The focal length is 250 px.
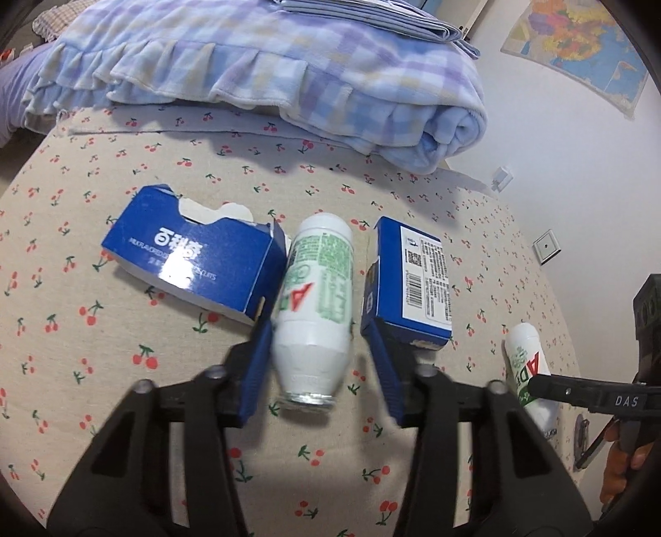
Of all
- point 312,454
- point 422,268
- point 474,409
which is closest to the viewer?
point 474,409

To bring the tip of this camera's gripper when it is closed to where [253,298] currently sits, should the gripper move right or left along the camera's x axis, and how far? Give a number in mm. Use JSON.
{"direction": "left", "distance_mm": 32}

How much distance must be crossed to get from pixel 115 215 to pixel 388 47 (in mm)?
281

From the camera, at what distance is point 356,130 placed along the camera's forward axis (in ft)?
0.753

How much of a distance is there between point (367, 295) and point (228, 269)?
3.46 inches

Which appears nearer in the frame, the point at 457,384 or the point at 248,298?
the point at 457,384

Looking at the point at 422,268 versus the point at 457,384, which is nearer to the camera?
the point at 457,384

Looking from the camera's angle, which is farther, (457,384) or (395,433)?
(395,433)

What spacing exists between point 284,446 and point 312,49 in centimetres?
28.5

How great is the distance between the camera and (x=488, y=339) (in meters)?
0.189

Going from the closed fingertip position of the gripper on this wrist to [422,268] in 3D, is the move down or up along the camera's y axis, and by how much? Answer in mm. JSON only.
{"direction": "up", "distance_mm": 29}

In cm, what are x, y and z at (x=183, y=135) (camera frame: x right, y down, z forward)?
(-13.2, -12.0, 19.8)

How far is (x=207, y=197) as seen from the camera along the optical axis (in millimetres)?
168

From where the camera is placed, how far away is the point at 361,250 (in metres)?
0.195

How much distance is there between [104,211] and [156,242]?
7.2cm

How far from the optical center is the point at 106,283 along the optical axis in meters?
0.105

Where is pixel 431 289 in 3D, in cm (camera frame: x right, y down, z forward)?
(7.4, 2.0, 15.7)

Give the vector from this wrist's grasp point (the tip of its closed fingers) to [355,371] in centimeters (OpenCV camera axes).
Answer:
(2.0, 2.9, 0.4)

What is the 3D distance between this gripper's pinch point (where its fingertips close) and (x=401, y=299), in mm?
52

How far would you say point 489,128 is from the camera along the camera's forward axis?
3.011 ft

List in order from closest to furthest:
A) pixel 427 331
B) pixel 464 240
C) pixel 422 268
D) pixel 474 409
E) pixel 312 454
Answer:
pixel 474 409 → pixel 312 454 → pixel 427 331 → pixel 422 268 → pixel 464 240

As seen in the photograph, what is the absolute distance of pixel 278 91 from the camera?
0.555 feet

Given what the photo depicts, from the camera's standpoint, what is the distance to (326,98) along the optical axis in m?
0.196

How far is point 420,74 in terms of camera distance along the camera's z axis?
7.08 inches

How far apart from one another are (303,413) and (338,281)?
0.231 feet

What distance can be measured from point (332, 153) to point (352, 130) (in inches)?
1.42

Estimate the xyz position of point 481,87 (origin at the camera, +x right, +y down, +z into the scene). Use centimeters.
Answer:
(16.7, -17.9, 17.8)
